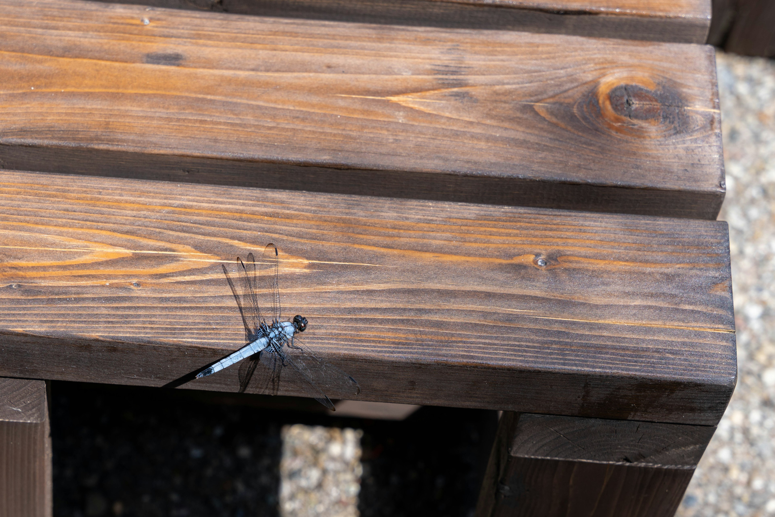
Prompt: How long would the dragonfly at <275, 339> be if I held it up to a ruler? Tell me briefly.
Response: It measures roughly 2.9 inches.

